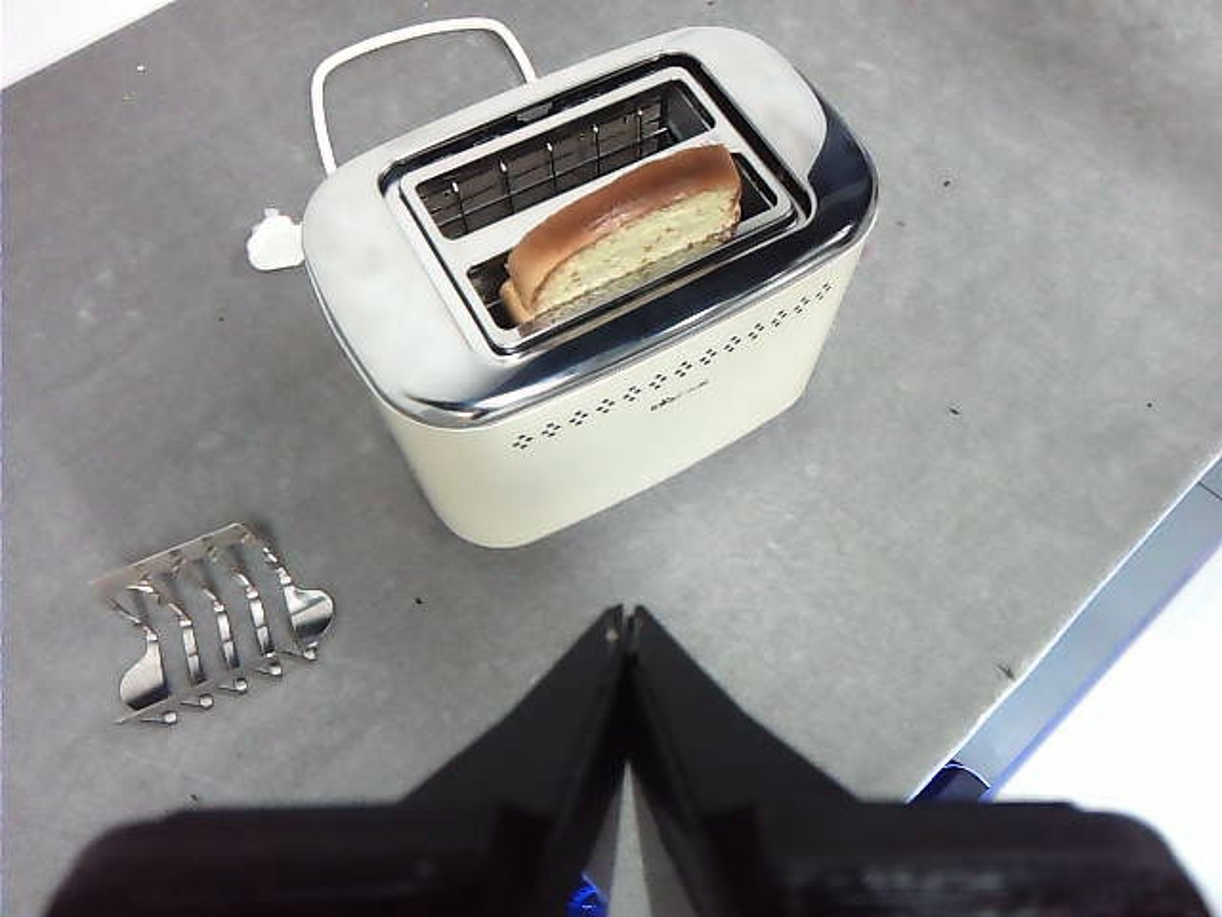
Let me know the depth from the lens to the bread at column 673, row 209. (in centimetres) 34.8 cm.
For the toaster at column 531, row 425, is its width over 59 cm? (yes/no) No.
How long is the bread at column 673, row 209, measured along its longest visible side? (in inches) 4.3 in.
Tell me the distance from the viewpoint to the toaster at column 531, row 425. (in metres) 0.367 m.
